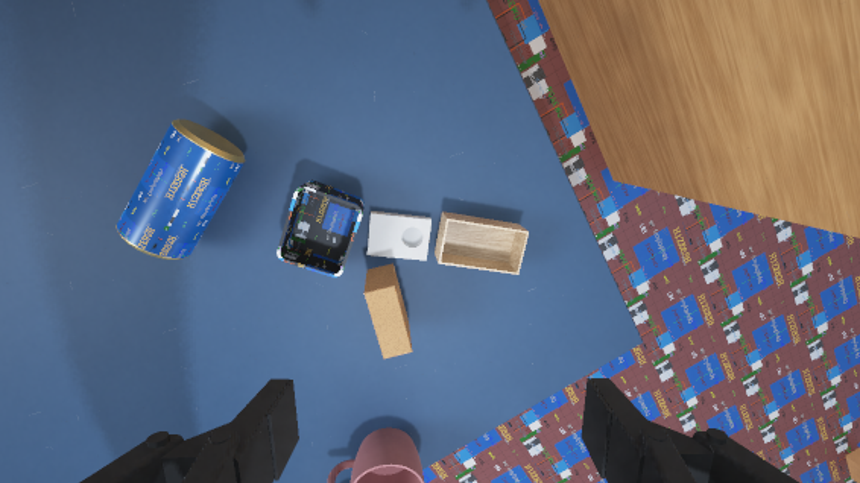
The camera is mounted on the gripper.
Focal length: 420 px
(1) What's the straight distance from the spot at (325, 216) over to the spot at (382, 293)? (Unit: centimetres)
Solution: 11.5
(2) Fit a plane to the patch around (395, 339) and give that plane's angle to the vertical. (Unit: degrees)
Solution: 90
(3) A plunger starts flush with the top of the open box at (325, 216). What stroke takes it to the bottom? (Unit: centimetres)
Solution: 4.7
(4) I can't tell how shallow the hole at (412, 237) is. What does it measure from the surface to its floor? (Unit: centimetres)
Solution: 1.1
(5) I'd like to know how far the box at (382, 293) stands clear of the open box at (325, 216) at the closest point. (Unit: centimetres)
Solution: 2.7
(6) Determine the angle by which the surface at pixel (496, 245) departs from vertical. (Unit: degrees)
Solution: 90
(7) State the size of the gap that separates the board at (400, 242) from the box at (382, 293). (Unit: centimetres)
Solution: 1.1
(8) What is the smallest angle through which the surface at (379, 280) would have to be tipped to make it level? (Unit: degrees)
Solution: 90
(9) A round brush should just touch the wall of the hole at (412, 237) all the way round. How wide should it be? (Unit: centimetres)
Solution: 2.4
